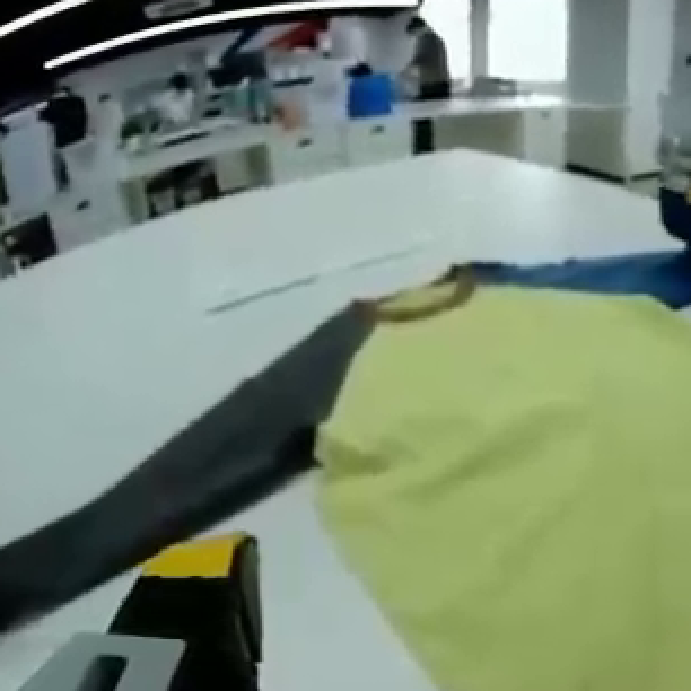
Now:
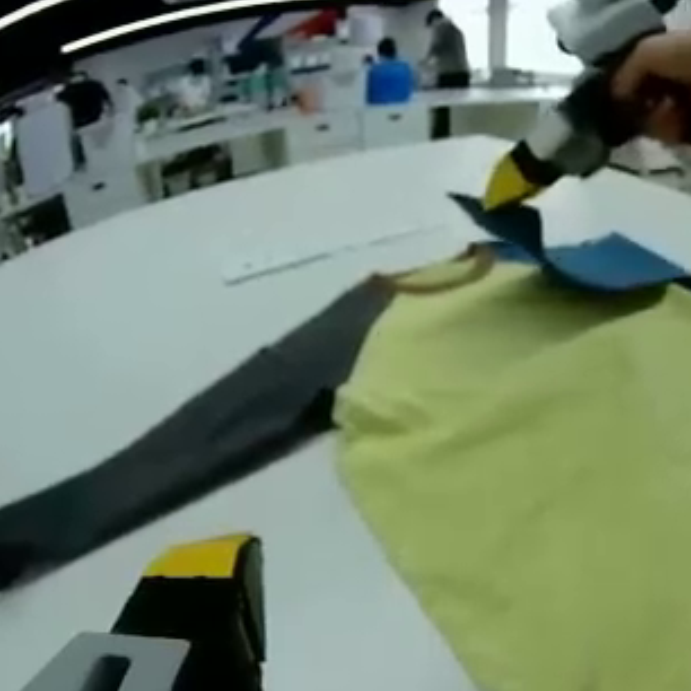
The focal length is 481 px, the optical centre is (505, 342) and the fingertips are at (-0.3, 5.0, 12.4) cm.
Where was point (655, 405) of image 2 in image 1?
[642, 430]
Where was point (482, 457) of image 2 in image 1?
[466, 492]
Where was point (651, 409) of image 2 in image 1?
[638, 435]
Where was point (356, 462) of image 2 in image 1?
[338, 502]
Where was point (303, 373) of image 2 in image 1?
[286, 408]
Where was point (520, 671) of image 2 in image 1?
out of view
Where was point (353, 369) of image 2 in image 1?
[334, 404]
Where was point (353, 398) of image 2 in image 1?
[334, 435]
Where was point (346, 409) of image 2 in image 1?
[327, 447]
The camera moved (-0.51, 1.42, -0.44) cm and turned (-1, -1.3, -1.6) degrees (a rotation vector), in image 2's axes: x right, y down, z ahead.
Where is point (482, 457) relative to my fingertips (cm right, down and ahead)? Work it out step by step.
Match in image 1: (466, 492)
Lens distortion: too large to triangulate
Depth: about 27.4 cm
Right of the camera: about -1.4 cm
Down from the camera: about 6.7 cm
Offset = (right, down, depth) - fingertips = (-1.4, 6.7, 27.4) - (-0.3, 5.0, 12.4) = (-1.1, 1.7, 15.0) cm
Between the fingers? no
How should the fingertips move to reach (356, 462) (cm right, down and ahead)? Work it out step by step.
Match in image 1: (338, 502)
Lens distortion: too large to triangulate
Depth: about 26.6 cm
Right of the camera: about -8.7 cm
Down from the camera: about 7.1 cm
Offset = (right, down, depth) - fingertips = (-8.7, 7.1, 26.6) - (-0.3, 5.0, 12.4) = (-8.4, 2.1, 14.2) cm
Between the fingers? no
